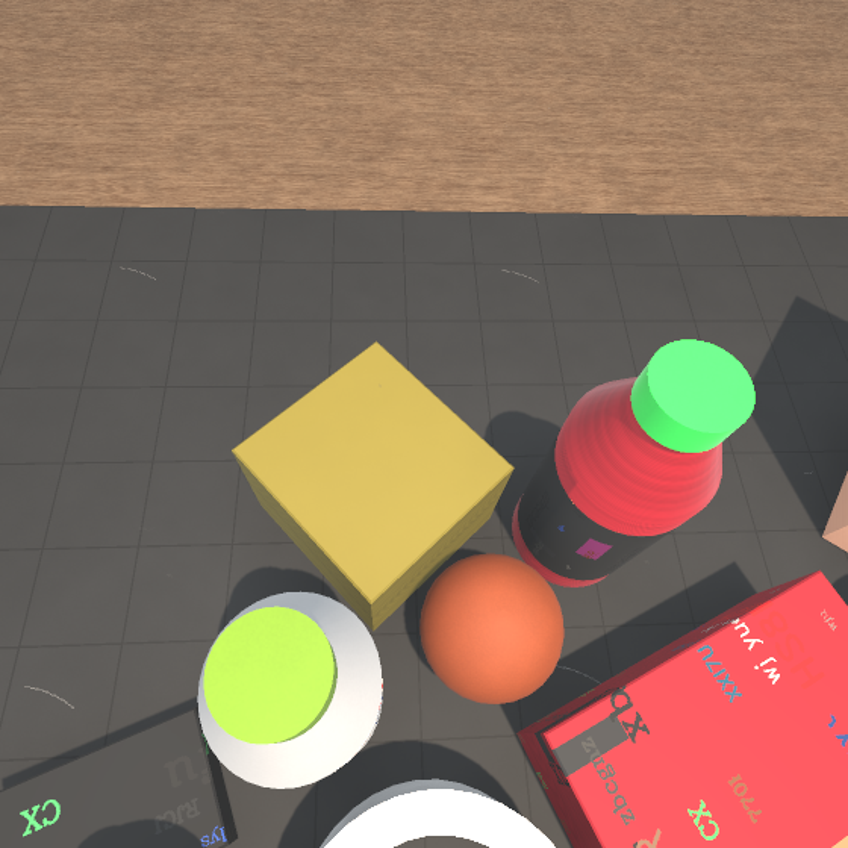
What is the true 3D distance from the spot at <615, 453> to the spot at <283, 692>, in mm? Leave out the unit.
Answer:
116
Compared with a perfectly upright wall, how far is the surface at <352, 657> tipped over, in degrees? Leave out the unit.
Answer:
28
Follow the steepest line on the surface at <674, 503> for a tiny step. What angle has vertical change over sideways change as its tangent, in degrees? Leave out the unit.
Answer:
63
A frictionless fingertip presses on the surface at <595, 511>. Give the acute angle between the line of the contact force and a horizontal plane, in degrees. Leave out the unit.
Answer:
1
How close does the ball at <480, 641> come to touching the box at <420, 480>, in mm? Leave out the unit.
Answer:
6
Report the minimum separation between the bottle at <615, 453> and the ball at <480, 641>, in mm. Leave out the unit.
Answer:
10
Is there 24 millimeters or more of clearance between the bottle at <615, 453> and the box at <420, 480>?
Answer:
No
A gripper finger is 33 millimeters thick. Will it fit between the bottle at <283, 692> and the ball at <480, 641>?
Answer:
No
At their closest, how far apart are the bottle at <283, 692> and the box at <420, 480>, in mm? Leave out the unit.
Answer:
8
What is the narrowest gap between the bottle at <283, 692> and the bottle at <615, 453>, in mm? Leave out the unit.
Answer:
81
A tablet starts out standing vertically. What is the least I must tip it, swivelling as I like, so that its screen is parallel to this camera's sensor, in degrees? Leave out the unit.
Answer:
63
